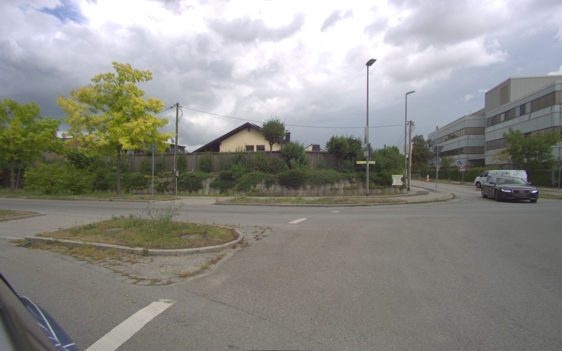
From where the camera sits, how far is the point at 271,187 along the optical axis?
64.1ft

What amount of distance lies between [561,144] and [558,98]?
561cm

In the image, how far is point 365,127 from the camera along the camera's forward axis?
60.4ft

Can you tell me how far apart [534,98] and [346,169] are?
1531 inches

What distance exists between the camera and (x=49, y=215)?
942 cm

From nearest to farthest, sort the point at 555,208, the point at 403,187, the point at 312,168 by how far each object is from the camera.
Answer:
the point at 555,208, the point at 403,187, the point at 312,168

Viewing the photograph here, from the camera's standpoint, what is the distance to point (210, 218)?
895cm

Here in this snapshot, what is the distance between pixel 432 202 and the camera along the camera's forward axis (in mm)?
15019

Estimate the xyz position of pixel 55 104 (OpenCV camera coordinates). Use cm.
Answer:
(-1159, -357, 1528)

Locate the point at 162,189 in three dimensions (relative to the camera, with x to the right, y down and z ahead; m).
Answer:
(-8.53, 1.09, 21.91)

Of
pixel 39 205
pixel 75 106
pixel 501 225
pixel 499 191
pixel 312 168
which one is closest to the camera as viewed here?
pixel 501 225

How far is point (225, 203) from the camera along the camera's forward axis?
13170 mm

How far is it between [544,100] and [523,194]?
34082mm

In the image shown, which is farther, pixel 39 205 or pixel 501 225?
pixel 39 205

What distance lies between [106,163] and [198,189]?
11.2 meters

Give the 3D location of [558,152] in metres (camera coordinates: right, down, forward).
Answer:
(35.20, -2.70, 36.54)

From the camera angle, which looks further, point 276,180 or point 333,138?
point 333,138

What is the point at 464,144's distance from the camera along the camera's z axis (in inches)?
2669

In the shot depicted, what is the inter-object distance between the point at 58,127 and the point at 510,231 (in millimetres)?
24757

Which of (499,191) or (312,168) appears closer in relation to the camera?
(499,191)

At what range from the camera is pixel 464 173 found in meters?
46.5

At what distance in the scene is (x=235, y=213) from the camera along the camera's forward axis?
10105mm

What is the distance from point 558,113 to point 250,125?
38.7m
